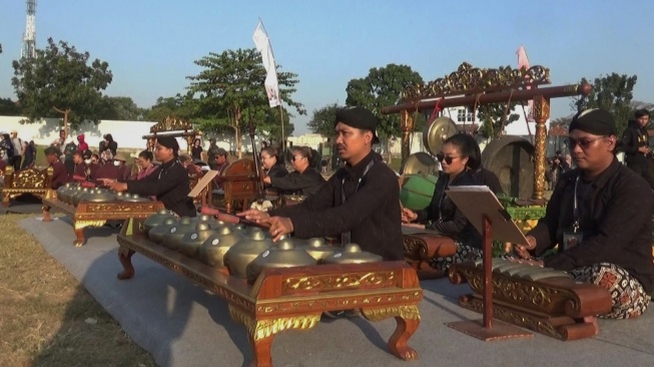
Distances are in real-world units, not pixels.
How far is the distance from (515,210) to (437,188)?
95 centimetres

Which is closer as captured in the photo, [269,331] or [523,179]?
[269,331]

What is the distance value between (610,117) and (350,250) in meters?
1.78

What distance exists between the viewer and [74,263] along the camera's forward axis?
6.11m

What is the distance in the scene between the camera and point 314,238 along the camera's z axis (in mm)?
3455

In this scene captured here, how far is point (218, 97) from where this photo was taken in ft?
103

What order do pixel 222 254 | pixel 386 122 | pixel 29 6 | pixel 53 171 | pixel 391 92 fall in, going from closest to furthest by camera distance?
pixel 222 254 < pixel 53 171 < pixel 386 122 < pixel 391 92 < pixel 29 6

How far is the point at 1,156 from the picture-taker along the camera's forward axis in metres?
14.6

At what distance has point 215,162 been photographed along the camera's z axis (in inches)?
505

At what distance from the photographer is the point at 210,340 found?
349cm

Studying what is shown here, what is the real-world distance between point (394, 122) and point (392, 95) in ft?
23.8

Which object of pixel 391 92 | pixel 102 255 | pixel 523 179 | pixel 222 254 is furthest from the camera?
pixel 391 92

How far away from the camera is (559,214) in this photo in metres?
4.19

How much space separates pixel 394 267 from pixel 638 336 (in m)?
1.50

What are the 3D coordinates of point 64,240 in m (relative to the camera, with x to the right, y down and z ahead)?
(-2.85, 0.61, 7.43)

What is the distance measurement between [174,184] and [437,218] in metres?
2.68

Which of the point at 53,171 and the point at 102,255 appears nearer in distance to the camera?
the point at 102,255

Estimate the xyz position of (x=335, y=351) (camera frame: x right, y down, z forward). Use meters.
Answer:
(0.04, 0.81, 3.32)

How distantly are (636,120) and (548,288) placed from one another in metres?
5.79

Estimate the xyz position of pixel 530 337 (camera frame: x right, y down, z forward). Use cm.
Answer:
(106, 81, 358)

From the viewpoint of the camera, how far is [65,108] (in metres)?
33.9

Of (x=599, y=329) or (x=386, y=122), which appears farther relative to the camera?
(x=386, y=122)

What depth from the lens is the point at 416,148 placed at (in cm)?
2472
